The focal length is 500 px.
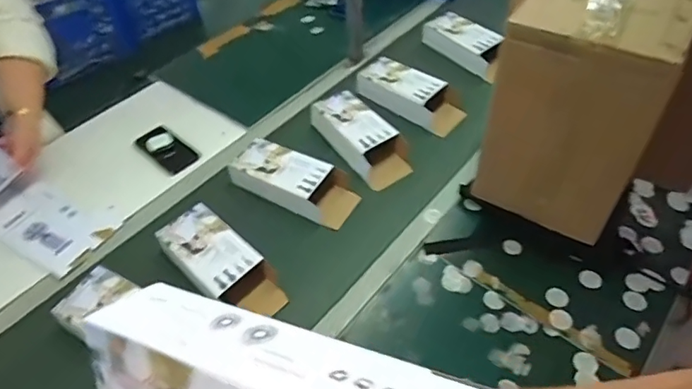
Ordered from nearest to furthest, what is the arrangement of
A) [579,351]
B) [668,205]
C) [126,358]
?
[126,358] < [579,351] < [668,205]

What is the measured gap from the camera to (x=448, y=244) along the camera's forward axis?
0.892 meters

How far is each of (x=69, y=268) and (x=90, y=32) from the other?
6.258 ft

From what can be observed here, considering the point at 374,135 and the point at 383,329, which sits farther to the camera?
the point at 374,135

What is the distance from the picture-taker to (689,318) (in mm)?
1267

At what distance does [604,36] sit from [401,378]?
55.6cm

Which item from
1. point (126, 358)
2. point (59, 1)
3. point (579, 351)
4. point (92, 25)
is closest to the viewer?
point (126, 358)

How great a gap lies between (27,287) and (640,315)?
1020 millimetres

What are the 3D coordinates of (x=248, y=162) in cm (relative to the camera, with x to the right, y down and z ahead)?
(-19.1, -6.4, 98.2)

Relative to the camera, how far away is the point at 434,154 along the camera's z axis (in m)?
1.072

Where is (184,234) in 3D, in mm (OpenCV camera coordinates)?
(-281, 69, 874)

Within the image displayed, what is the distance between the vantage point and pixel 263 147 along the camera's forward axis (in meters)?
0.995

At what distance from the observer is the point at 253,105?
143.8 centimetres

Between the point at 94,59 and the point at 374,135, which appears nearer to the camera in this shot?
the point at 374,135

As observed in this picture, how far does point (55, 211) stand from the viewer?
97.8 centimetres

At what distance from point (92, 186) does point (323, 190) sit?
0.478 m

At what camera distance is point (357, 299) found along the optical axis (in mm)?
829

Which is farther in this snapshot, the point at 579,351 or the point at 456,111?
the point at 456,111

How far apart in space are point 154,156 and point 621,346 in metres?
0.947

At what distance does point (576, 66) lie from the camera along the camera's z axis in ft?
2.097

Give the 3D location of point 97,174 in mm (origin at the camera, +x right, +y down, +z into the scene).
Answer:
(-517, -41, 1046)

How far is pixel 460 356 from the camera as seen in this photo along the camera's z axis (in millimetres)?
769

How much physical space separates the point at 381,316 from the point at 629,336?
1.278 feet
